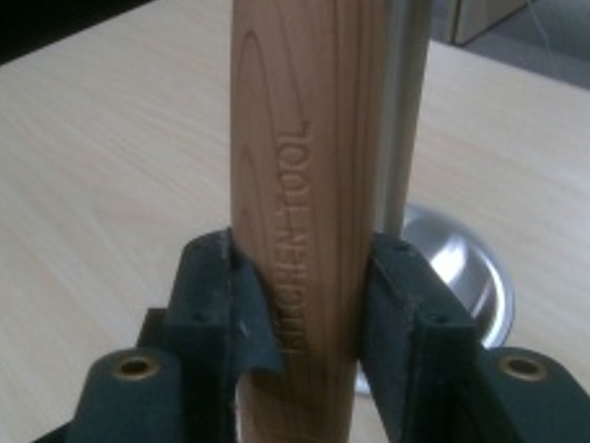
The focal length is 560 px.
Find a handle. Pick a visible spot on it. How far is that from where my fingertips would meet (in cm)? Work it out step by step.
Where the fingertips would meet: pixel (286, 270), depth ≈ 11.2 cm
Handle: pixel (306, 3), depth ≈ 7.6 cm
Forward = object depth - fingertip depth = 7.6 - 11.2 = -3.6 cm
Right of the fingertips ≈ 0.0 cm
Down from the fingertips ≈ -3.8 cm
Distance = √(forward² + right² + down²) = √((-3.6)² + 0.0² + (-3.8)²) = 5.2 cm
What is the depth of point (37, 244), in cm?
38.0
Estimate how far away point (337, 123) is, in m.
0.081
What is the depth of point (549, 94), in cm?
45.2
